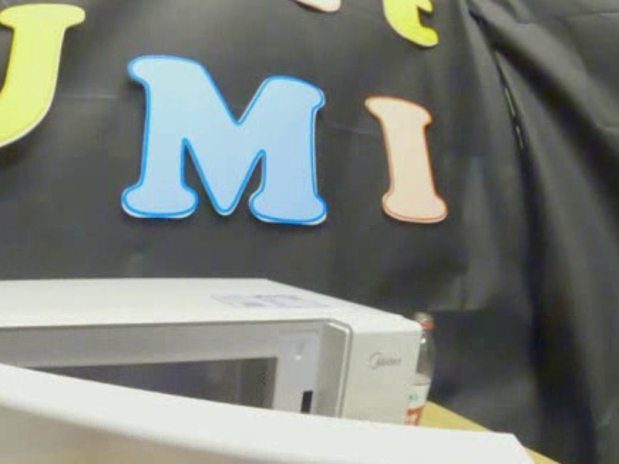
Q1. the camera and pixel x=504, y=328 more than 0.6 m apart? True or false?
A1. true

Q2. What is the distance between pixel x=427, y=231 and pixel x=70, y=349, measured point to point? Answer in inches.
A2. 33.3 in

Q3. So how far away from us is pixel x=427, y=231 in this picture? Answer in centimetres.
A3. 97.1 cm

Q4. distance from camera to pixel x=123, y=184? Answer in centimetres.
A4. 63.8 cm

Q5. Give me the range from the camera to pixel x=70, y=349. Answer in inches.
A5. 9.0 in

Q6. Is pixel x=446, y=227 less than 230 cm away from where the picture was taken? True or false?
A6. true

